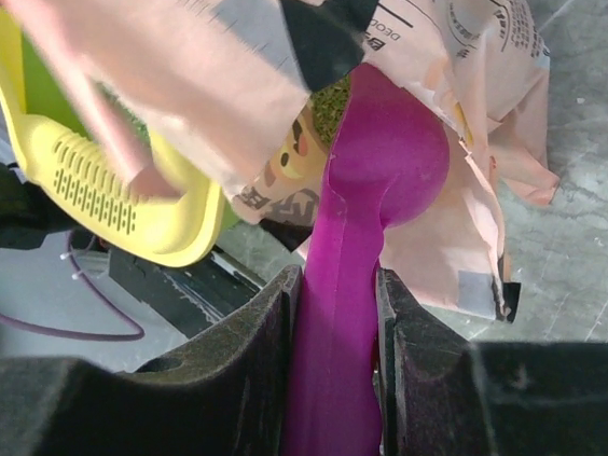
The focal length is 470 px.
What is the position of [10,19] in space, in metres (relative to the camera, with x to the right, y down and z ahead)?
(-0.258, -0.185, 0.442)

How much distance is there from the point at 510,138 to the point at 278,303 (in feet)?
0.68

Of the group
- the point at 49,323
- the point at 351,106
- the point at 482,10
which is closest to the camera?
the point at 351,106

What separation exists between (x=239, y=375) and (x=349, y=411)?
4.3 cm

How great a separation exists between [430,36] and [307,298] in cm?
8.9

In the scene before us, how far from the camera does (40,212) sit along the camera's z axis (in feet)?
1.69

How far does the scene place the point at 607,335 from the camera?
0.916ft

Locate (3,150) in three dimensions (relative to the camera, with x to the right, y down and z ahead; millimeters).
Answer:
(-419, -110, 706)

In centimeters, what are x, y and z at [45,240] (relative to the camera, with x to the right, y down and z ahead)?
(-35.1, 1.7, 68.5)

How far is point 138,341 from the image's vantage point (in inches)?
23.63

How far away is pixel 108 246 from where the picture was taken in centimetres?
59.2

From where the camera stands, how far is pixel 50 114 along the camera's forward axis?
48.0cm

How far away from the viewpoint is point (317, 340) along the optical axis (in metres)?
0.12

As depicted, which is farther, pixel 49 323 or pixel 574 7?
pixel 49 323

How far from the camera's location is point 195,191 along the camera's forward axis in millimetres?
344

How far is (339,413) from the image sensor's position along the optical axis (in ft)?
0.34

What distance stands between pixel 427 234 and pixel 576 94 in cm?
15.5

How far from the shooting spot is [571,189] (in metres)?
0.28

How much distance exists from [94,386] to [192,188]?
0.31 meters

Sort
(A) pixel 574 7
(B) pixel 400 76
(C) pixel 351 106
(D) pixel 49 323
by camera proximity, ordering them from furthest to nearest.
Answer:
(D) pixel 49 323
(A) pixel 574 7
(C) pixel 351 106
(B) pixel 400 76

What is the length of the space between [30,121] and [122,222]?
0.505 feet

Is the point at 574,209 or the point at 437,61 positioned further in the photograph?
the point at 574,209

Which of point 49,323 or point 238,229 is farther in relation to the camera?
point 49,323
